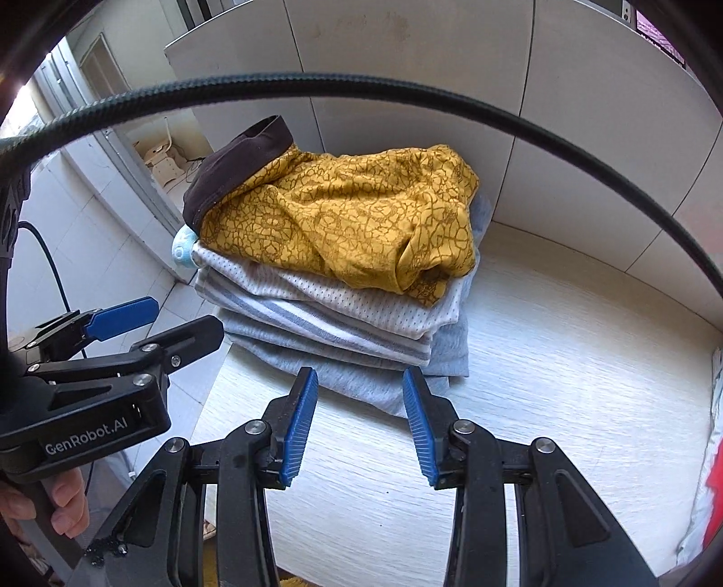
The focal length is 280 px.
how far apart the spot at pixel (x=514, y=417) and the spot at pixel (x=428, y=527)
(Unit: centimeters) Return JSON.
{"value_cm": 9.5}

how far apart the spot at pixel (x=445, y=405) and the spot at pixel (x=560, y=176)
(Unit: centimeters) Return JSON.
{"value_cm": 22.4}

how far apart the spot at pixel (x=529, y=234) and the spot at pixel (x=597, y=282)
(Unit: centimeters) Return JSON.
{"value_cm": 8.5}

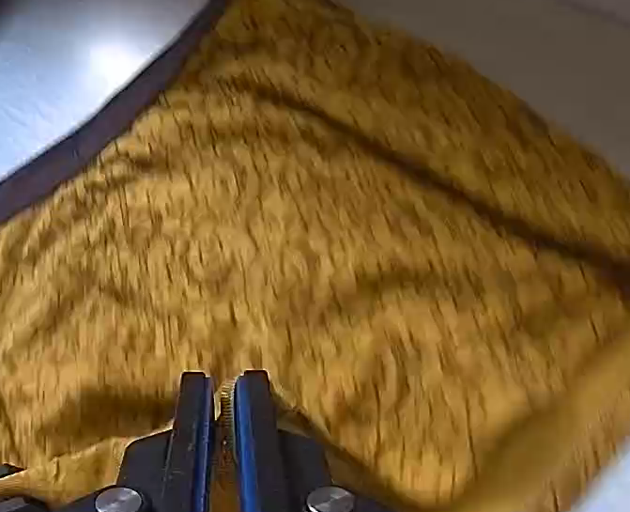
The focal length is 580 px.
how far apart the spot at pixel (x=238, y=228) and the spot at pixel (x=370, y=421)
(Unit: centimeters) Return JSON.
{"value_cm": 7.8}

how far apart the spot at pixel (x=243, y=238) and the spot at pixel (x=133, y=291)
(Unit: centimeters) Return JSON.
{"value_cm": 4.2}

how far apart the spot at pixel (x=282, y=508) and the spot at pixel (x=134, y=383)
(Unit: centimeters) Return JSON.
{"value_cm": 11.0}

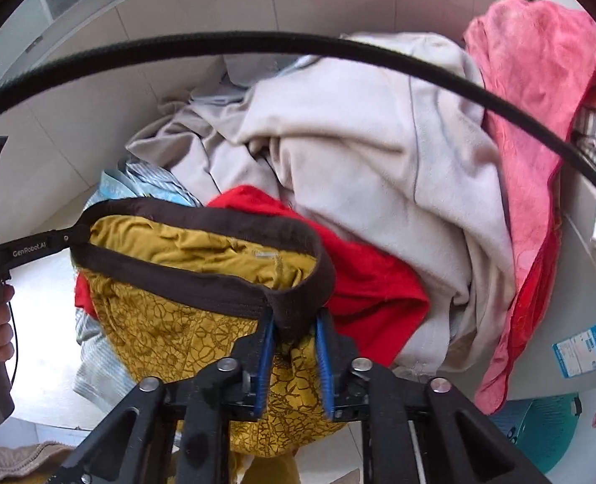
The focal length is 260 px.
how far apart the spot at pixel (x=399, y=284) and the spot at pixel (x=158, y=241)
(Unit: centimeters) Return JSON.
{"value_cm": 19.3}

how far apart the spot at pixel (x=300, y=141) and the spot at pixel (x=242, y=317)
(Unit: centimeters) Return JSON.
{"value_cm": 12.8}

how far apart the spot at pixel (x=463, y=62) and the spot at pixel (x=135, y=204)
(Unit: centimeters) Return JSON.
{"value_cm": 32.8}

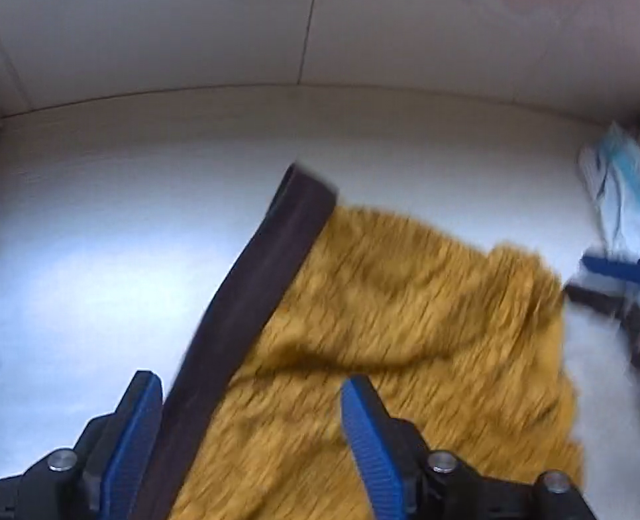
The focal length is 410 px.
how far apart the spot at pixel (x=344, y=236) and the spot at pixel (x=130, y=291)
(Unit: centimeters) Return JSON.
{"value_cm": 12.7}

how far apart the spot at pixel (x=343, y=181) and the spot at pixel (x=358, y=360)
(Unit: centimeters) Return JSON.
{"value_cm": 11.5}

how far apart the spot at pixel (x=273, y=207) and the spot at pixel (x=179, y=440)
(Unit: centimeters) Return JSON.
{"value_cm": 14.2}

